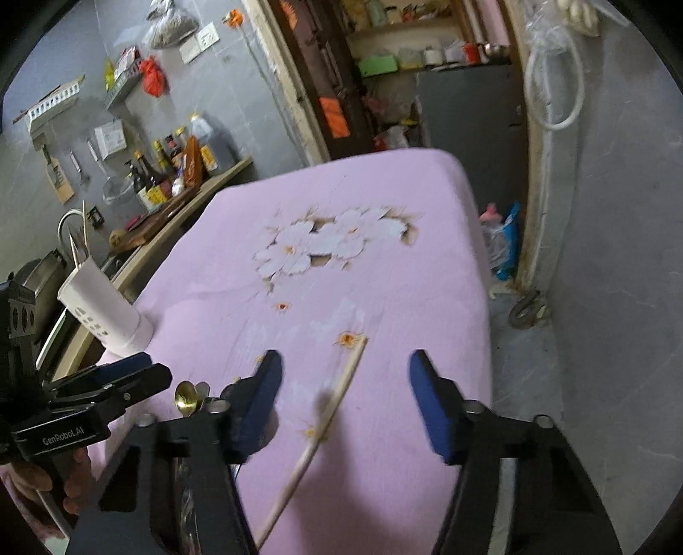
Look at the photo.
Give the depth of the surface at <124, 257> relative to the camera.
60.8 centimetres
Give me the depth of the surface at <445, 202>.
25.5 centimetres
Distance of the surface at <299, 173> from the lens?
44.3 centimetres
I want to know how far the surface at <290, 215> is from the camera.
34.8 centimetres
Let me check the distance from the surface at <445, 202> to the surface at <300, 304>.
18.4 centimetres
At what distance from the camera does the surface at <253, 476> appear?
12.1 centimetres
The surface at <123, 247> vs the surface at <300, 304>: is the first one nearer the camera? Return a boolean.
false
